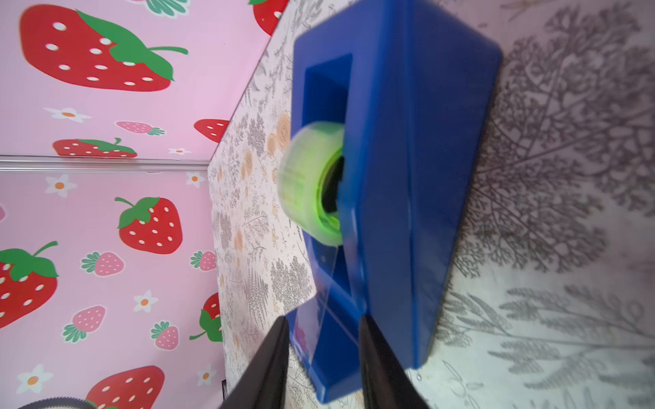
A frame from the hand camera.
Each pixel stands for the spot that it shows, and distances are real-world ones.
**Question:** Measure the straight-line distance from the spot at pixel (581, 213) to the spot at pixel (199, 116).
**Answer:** 24.5 in

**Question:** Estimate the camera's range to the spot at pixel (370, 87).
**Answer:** 2.6 in

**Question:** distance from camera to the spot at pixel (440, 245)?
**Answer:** 4.0 in

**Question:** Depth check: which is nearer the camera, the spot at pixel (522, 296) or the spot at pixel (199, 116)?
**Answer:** the spot at pixel (522, 296)

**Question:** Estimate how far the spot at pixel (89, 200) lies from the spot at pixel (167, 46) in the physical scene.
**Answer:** 24.6 in

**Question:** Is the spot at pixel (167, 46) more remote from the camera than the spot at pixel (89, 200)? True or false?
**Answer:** false

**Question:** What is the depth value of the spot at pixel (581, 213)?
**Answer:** 3.1 in

